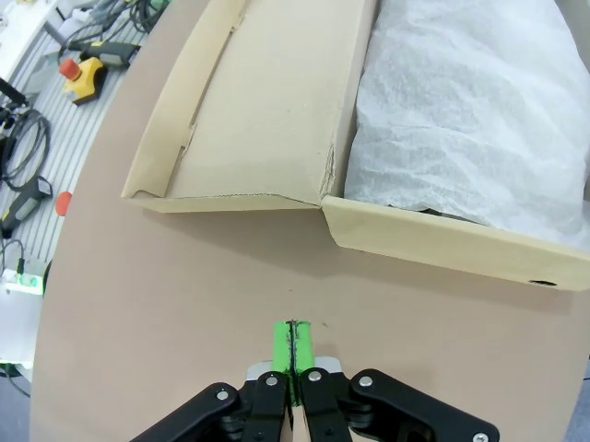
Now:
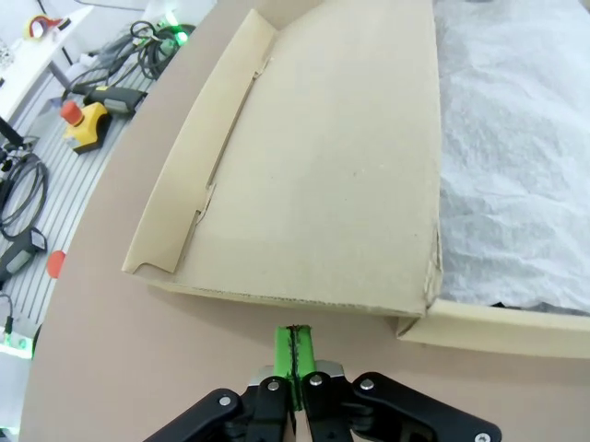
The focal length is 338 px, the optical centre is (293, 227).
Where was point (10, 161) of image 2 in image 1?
[12, 119]
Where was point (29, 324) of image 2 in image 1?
[38, 264]
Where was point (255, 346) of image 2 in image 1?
[227, 253]
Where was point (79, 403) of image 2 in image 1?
[86, 317]
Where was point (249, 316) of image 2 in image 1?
[223, 229]
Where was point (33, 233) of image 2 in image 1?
[39, 181]
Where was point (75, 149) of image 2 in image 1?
[74, 102]
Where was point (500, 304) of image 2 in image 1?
[389, 205]
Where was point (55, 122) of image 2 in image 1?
[54, 78]
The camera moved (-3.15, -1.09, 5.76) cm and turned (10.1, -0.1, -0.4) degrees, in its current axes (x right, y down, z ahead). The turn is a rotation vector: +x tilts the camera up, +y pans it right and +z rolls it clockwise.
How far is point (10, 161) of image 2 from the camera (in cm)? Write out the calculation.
In image 1: (12, 119)
Lens distortion: too large to triangulate
Estimated depth ~ 63.9 cm
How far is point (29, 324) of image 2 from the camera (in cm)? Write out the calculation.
In image 1: (38, 264)
Lens distortion: too large to triangulate
Estimated depth ~ 43.2 cm
